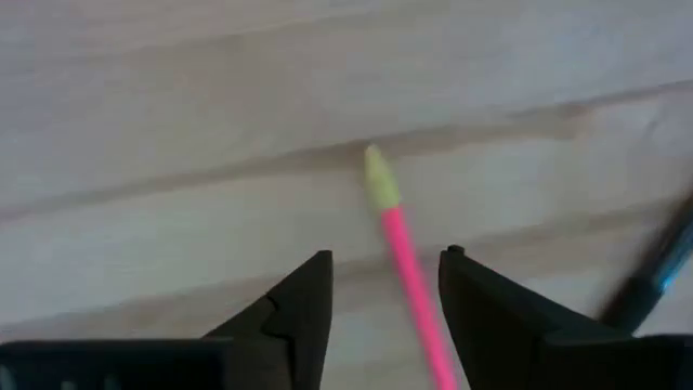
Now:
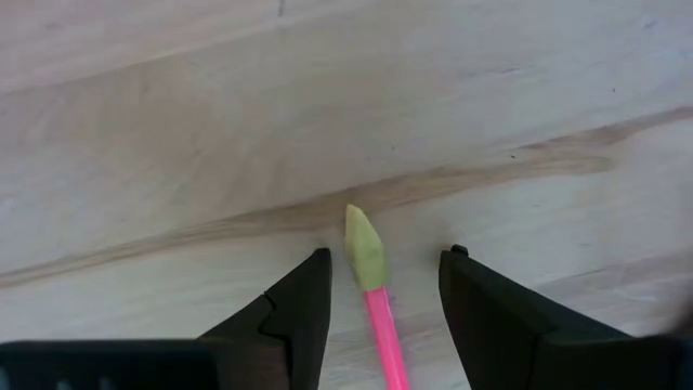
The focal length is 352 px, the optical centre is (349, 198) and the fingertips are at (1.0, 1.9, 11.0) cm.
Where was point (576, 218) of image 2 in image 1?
[546, 176]
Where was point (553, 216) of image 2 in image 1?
[528, 172]
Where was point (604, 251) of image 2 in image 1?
[568, 205]
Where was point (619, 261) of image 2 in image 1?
[580, 214]
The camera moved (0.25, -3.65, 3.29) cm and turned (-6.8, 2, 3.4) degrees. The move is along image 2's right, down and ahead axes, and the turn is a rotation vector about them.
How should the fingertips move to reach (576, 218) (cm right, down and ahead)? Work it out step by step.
In image 1: (546, 176)
Lens distortion: small
Corrected for the turn = (546, 176) rotated by (6.8, -2, -3.4) degrees = (530, 123)
Disparity in y = 123 - 218 = -95 px
Pixels from centre = 123 - 198 = -75 px
Depth = (focal length * move down - pixels from centre * move ahead) / disparity = (352 * (-3.65) - (-75) * 3.29) / (-95) = (-1284.8 - (-246.75)) / (-95) = -1038.05 / (-95) = 10.9 cm
Right of the camera = (x - centre x) * depth / focal length = (576 - 349) * 10.9 / 352 = 7.0 cm
Down from the camera = (y - centre y) * depth / focal length = (218 - 198) * 10.9 / 352 = 0.6 cm
Offset = (right, down, depth) - fingertips = (7.0, 0.6, 10.9) - (1.0, 1.9, 11.0) = (6.0, -1.3, -0.1) cm
Between the fingers? no
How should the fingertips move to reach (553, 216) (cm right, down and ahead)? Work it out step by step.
In image 1: (528, 172)
Lens distortion: small
Corrected for the turn = (528, 172) rotated by (6.8, -2, -3.4) degrees = (513, 120)
Disparity in y = 120 - 216 = -96 px
Pixels from centre = 120 - 198 = -78 px
Depth = (focal length * move down - pixels from centre * move ahead) / disparity = (352 * (-3.65) - (-78) * 3.29) / (-96) = (-1284.8 - (-256.62)) / (-96) = -1028.18 / (-96) = 10.7 cm
Right of the camera = (x - centre x) * depth / focal length = (553 - 349) * 10.7 / 352 = 6.2 cm
Down from the camera = (y - centre y) * depth / focal length = (216 - 198) * 10.7 / 352 = 0.5 cm
Offset = (right, down, depth) - fingertips = (6.2, 0.5, 10.7) - (1.0, 1.9, 11.0) = (5.2, -1.4, -0.3) cm
Between the fingers? no
